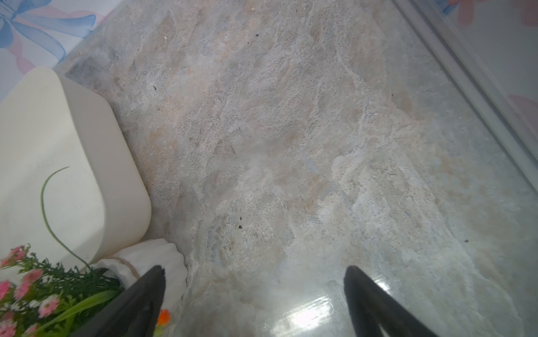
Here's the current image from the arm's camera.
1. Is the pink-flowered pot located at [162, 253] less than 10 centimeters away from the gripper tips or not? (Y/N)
N
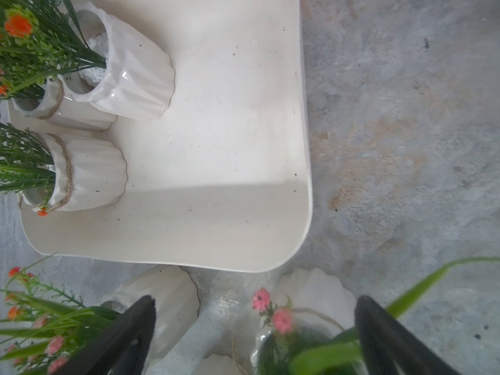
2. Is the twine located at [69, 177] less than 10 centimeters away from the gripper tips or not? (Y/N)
N
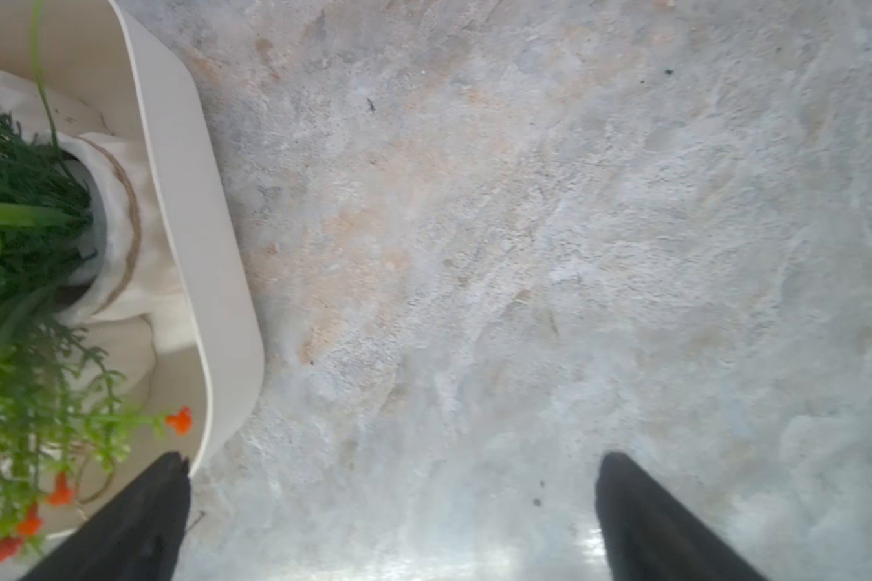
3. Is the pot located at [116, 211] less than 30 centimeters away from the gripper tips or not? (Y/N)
Y
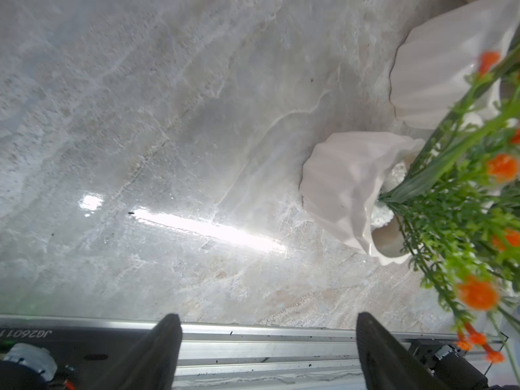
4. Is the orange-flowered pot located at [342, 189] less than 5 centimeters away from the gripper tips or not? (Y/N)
N
